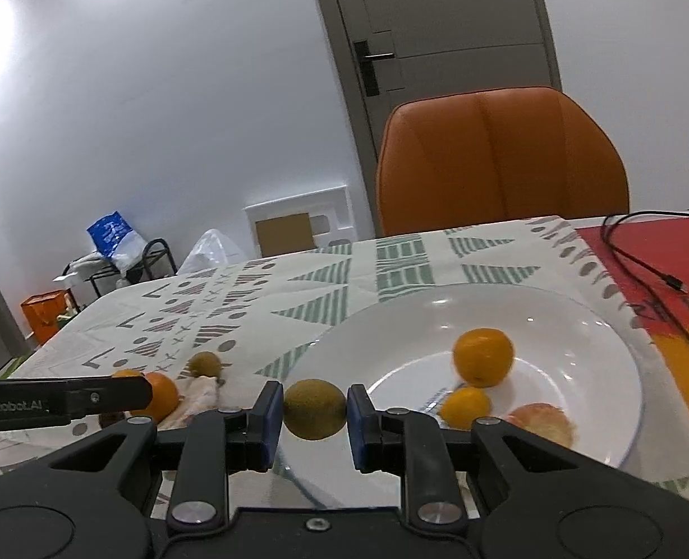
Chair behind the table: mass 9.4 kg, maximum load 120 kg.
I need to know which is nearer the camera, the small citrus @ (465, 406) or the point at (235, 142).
the small citrus @ (465, 406)
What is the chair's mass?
9.4 kg
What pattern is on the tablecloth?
It has green striped triangles along with darker leaf-like and geometric marks on a pale background.
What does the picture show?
A black gripper holds a round brownish-green fruit in front of a white plate with other fruit, on a table with a patterned cloth, with a chair and a door behind.
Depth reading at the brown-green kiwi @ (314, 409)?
125 millimetres
